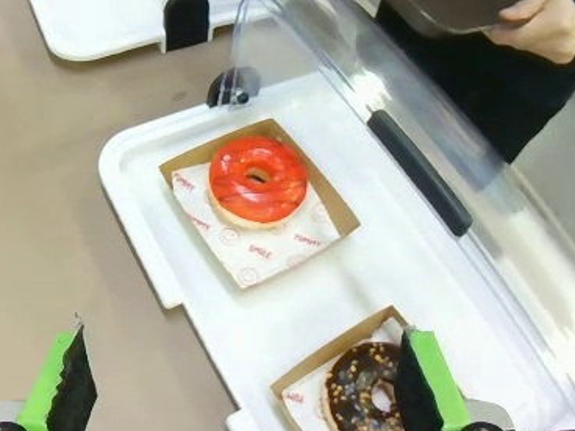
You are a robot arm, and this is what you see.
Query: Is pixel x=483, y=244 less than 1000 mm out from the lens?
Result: yes
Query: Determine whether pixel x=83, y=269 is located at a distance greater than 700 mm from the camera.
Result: no
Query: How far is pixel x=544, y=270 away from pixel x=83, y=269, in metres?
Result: 0.378 m
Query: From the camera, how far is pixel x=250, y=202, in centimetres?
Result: 48.8 cm
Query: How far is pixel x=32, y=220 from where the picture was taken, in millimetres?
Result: 477 mm
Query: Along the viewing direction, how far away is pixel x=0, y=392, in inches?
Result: 15.6 in
